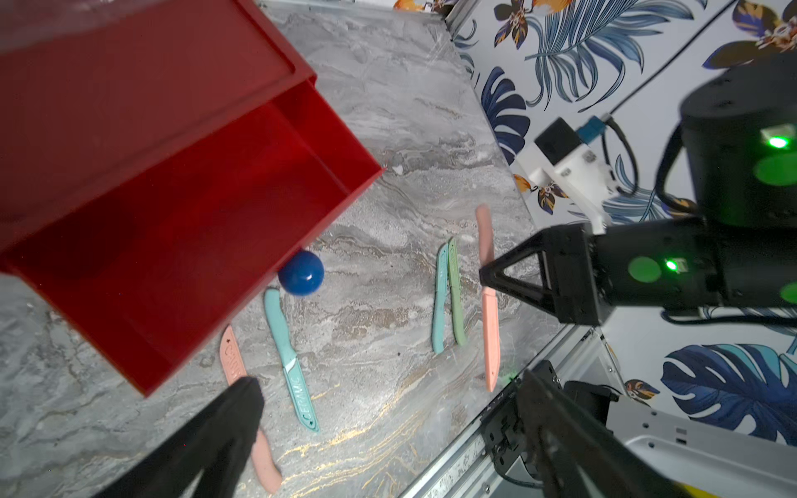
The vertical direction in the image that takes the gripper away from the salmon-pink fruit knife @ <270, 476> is up.
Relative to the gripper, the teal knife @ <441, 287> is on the right.
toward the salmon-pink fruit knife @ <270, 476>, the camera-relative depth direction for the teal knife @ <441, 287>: closer
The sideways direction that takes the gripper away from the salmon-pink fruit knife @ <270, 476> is right.
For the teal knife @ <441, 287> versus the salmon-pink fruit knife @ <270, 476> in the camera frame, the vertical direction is up.
